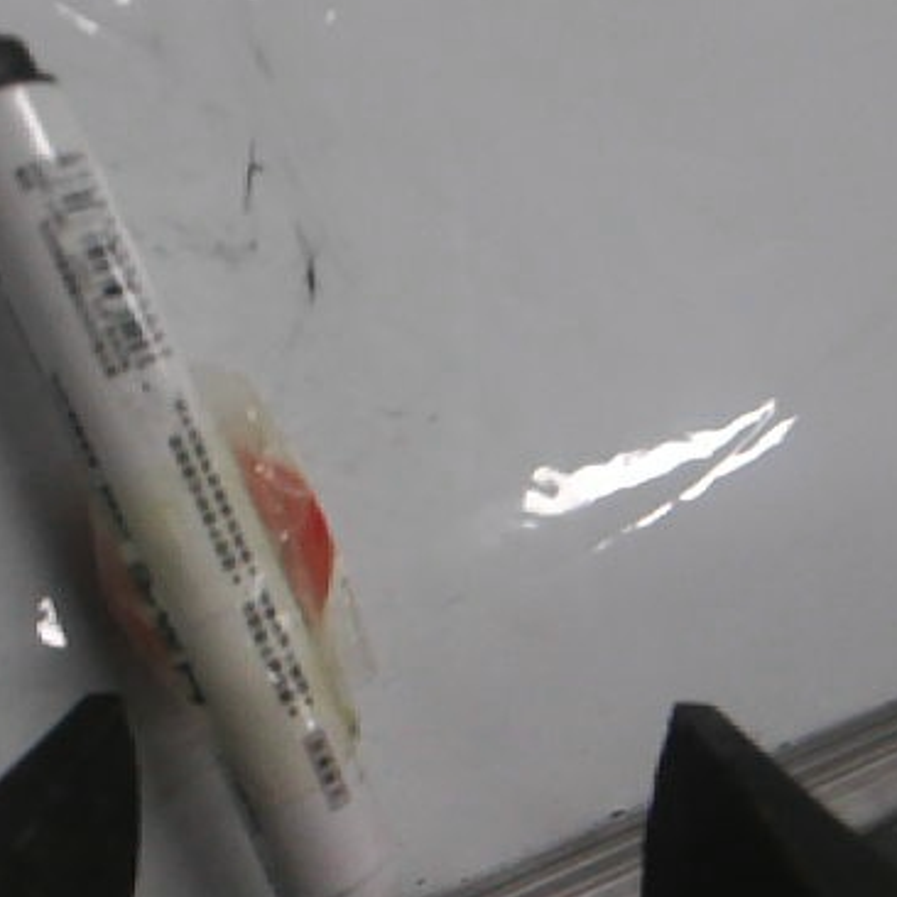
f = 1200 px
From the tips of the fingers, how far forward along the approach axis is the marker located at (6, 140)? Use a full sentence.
The remaining forward travel before the fingers are even with the marker located at (6, 140) is 1.8 inches.
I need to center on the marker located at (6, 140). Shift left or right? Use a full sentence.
To line up with the marker located at (6, 140), the gripper must shift left.
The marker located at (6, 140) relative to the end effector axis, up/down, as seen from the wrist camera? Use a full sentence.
To bring the jaws onto the marker located at (6, 140) vertically in the wrist view, the gripper should travel 2.2 inches up.
